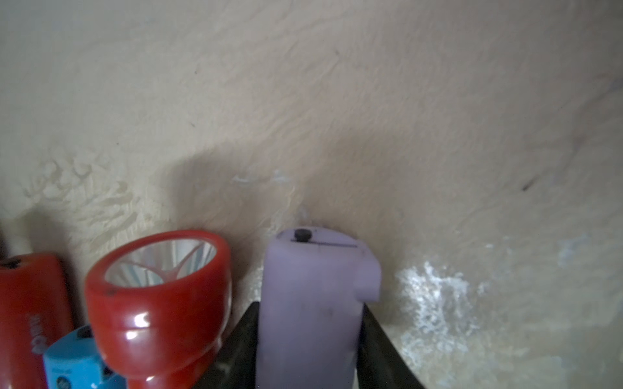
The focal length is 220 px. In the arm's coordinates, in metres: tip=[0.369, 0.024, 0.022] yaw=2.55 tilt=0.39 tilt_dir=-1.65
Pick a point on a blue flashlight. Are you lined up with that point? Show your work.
Blue flashlight: at (72, 360)
Spot straight below the gripper: (309, 317)
Offset right in the image ≈ -0.107 m
Offset up in the image ≈ -0.021 m
Image right, in the arm's axes = (cos(yaw), sin(yaw)) = (cos(2.55), sin(2.55)) = (-0.830, 0.558)
Image up, in the arm's axes = (-sin(yaw), cos(yaw)) = (-0.558, -0.830)
Move = offset right × image right + offset up × image up = -0.107 × (-0.830, 0.558) + (-0.021) × (-0.558, -0.830) = (0.101, -0.042) m
Target = tip + move = (0.369, 0.024) + (0.101, -0.042) = (0.470, -0.018) m
Distance to move = √(0.101² + (-0.042)²) = 0.109 m
Lined up (within 0.02 m)? 0.109 ≥ 0.02, so no
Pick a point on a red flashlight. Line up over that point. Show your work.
Red flashlight: at (158, 296)
Spot straight below the gripper: (309, 317)
Offset right in the image ≈ -0.039 m
Offset up in the image ≈ 0.026 m
Image right, in the arm's axes = (cos(yaw), sin(yaw)) = (cos(2.55), sin(2.55)) = (-0.830, 0.558)
Image up, in the arm's axes = (-sin(yaw), cos(yaw)) = (-0.558, -0.830)
Move = offset right × image right + offset up × image up = -0.039 × (-0.830, 0.558) + 0.026 × (-0.558, -0.830) = (0.018, -0.043) m
Target = tip + move = (0.369, 0.024) + (0.018, -0.043) = (0.387, -0.019) m
Distance to move = √(0.018² + (-0.043)²) = 0.047 m
Already lined up (within 0.02 m)? 0.047 ≥ 0.02, so no
